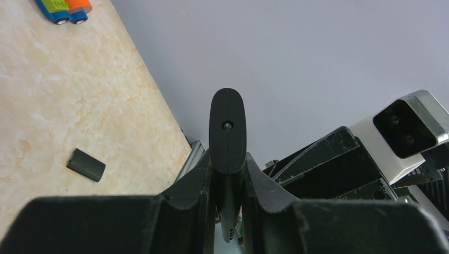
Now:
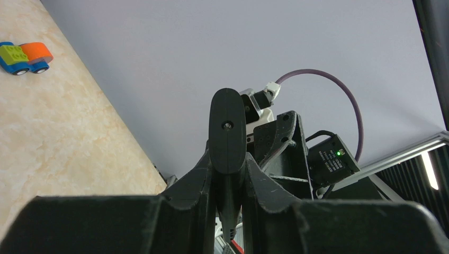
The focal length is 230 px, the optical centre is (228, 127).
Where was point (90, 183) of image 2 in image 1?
[122, 141]
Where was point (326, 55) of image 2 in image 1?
[382, 31]
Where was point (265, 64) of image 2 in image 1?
[309, 35]
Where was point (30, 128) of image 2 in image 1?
[70, 81]
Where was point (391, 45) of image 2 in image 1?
out of view
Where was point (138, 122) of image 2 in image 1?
[169, 84]
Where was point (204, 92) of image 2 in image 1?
[240, 59]
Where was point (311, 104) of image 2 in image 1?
[353, 85]
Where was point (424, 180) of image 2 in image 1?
out of view
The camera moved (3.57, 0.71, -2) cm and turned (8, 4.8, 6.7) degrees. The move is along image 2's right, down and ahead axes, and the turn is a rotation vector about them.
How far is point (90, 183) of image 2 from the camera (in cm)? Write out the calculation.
Same point in image 1: (122, 141)
Lens distortion: small
Corrected for the turn = (122, 141) rotated by (-8, -4.8, -6.7) degrees = (99, 189)
Shift in x = 99 - 90 = 9 px, too small to triangulate
Estimated depth ≈ 50.6 cm
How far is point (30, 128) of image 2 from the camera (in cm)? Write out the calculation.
Same point in image 1: (70, 81)
Lens distortion: small
Corrected for the turn = (70, 81) rotated by (-8, -4.8, -6.7) degrees = (39, 132)
Shift in x = 39 - 30 = 9 px, too small to triangulate
Estimated depth ≈ 43.8 cm
